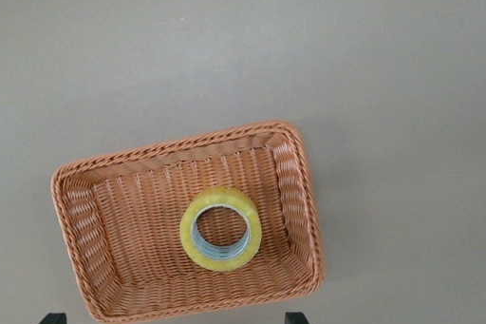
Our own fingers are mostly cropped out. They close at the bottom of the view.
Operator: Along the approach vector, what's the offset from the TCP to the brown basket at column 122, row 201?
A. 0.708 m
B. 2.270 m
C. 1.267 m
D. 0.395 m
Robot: D. 0.395 m
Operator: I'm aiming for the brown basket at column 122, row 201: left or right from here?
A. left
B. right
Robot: A. left
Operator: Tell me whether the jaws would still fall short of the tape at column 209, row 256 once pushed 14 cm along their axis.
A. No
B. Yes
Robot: B. Yes
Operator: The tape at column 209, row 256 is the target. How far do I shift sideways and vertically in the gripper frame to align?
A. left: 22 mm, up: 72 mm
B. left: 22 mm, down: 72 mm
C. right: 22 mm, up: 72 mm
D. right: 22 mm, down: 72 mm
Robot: D. right: 22 mm, down: 72 mm
